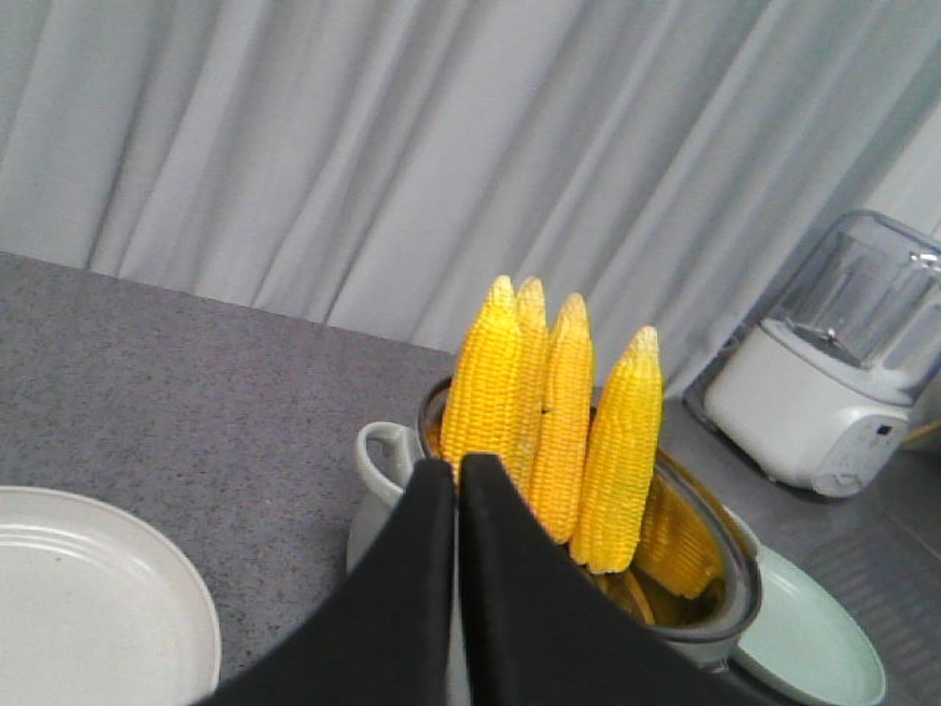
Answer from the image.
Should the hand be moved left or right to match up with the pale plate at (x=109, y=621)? Left.
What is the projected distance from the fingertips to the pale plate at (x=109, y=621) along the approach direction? 20.1cm.
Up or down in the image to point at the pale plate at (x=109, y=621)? Down.
